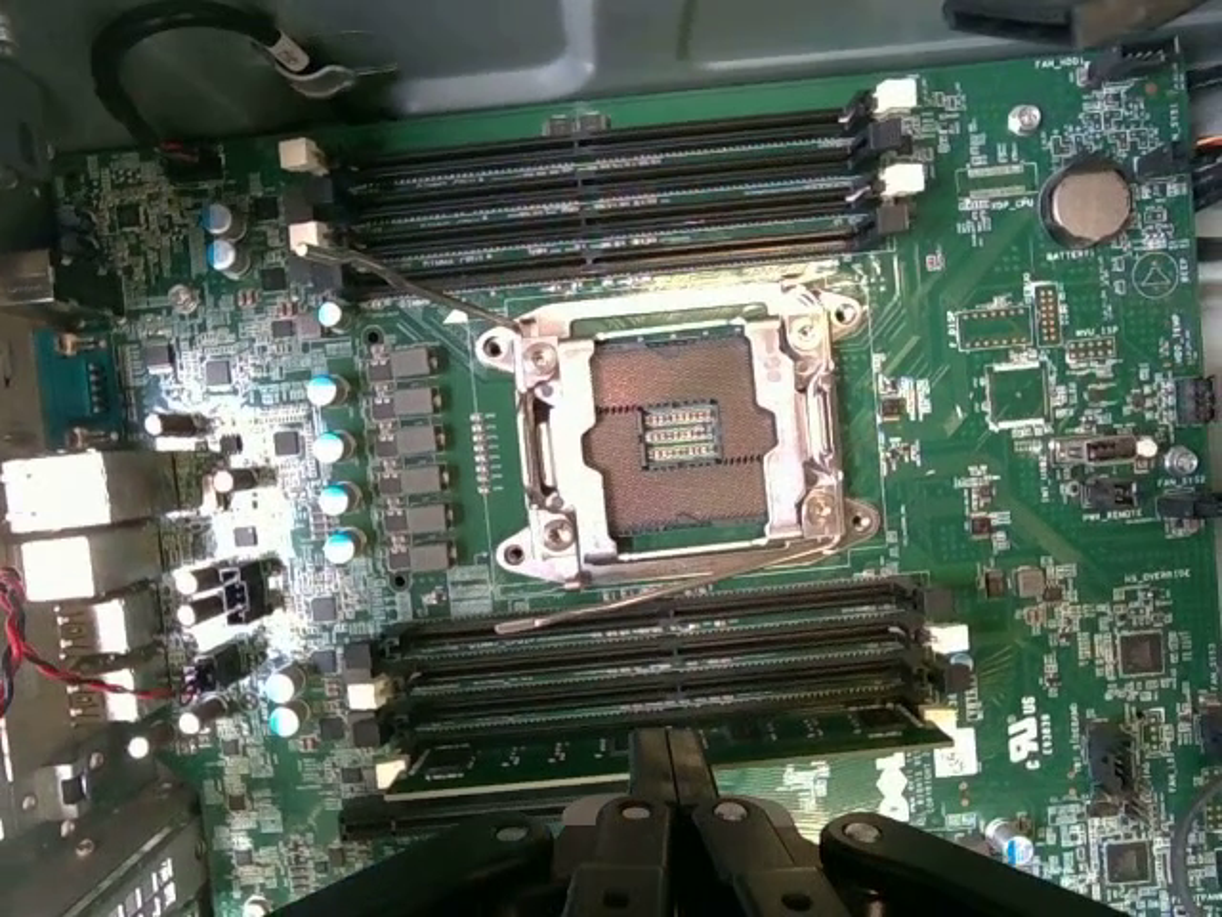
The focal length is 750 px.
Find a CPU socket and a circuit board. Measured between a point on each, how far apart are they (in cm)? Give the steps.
CPU socket: at (676, 409), depth ≈ 20.4 cm
Circuit board: at (1012, 344), depth ≈ 20.3 cm
Difference across the image ≈ 9.3 cm
Depth difference = 20.4 - 20.3 = 0.1 cm
Total distance = sqrt(difference across the image^2 + depth difference^2) = sqrt(9.3^2 + 0.1^2) = 9.3 cm
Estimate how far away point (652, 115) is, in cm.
20.0
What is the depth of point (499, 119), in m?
0.201
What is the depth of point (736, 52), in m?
0.188
